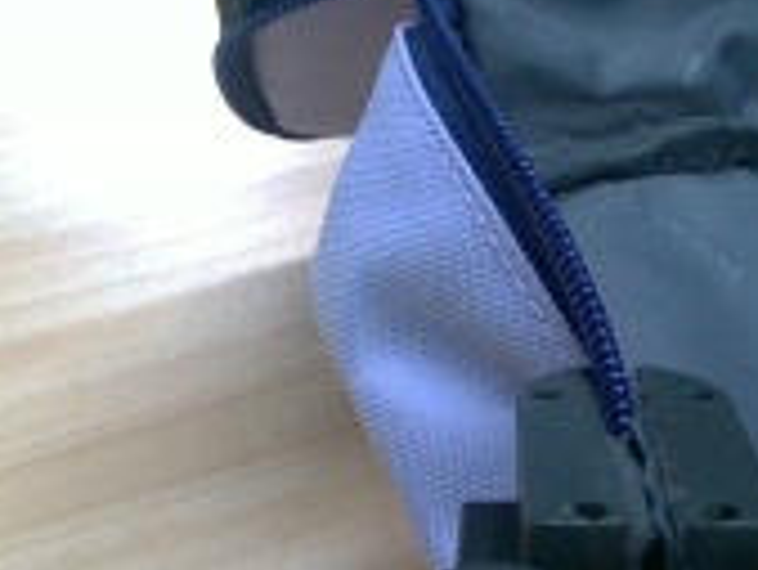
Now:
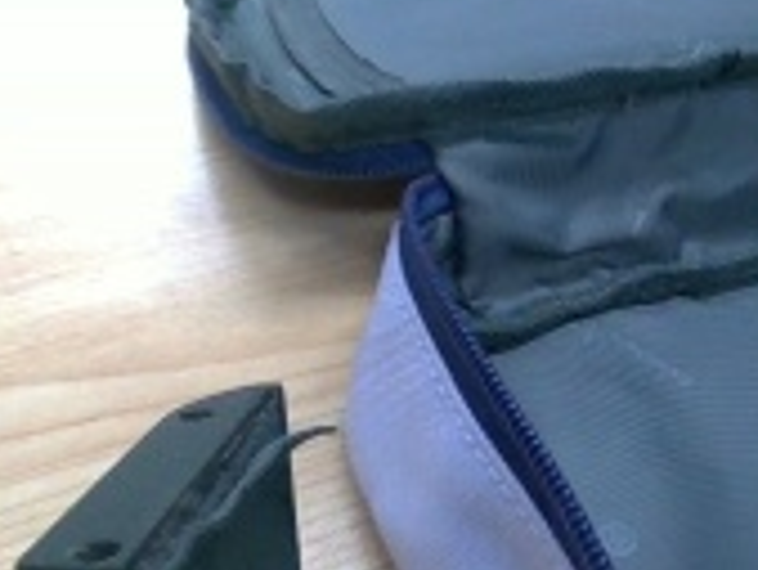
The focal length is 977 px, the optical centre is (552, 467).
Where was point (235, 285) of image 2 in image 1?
out of view
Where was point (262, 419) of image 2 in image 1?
on the gripper
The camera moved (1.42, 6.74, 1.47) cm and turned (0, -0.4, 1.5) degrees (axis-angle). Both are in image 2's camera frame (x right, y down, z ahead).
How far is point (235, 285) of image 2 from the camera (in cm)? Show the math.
Match in image 1: out of view, so can't triangulate
Depth by eye ≈ 19.4 cm
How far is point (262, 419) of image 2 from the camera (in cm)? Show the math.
Match in image 1: it moves with the camera, so can't triangulate
Depth by eye ≈ 8.1 cm
